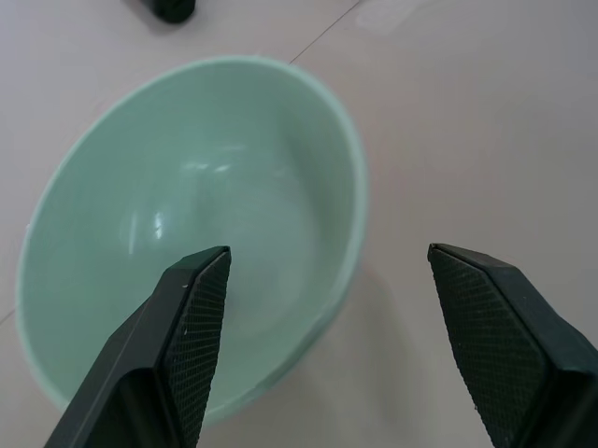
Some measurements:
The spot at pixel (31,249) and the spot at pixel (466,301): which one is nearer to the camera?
The spot at pixel (466,301)
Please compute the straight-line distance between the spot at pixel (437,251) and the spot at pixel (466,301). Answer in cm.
1.9 cm
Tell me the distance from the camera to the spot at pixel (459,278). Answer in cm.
8.4 cm
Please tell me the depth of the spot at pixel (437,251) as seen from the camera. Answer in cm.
9.7 cm
